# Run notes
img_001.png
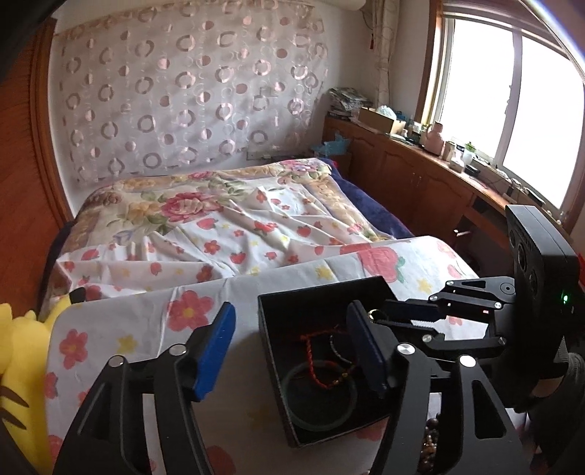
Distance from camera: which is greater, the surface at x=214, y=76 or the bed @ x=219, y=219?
The surface at x=214, y=76.

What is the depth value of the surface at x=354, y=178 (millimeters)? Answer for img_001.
1781mm.

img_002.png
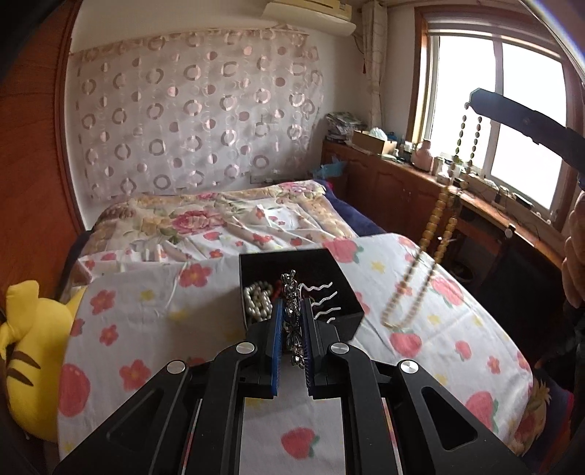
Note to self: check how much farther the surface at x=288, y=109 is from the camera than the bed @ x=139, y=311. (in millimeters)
1505mm.

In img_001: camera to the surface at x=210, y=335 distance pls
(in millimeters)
86mm.

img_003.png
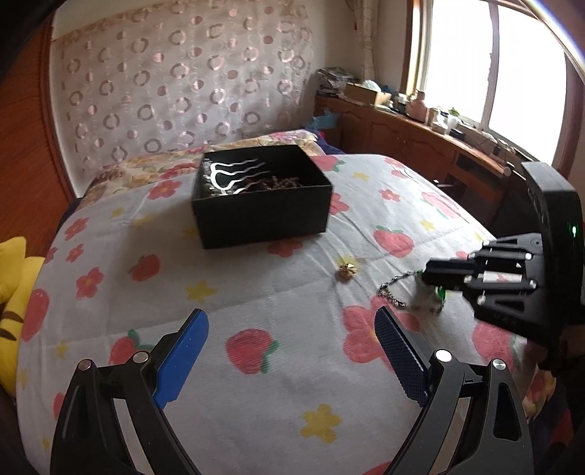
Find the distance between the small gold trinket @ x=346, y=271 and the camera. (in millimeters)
194mm.

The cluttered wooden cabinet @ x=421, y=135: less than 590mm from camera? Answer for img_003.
No.

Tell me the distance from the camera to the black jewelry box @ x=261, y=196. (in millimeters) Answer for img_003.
182mm.

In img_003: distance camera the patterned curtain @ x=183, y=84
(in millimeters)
1305mm.

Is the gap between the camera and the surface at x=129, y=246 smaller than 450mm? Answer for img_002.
No.

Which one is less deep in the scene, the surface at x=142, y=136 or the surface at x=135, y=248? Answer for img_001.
The surface at x=135, y=248.

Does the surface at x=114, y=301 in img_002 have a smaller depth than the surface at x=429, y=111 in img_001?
Yes.

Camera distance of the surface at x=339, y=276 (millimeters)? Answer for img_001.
287mm.

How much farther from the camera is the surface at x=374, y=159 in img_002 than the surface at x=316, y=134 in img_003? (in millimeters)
254mm.

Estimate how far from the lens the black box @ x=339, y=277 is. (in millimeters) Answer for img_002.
282mm.

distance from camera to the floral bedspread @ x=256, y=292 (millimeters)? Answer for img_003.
178mm.

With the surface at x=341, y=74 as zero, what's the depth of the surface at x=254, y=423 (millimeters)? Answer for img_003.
-1529mm.

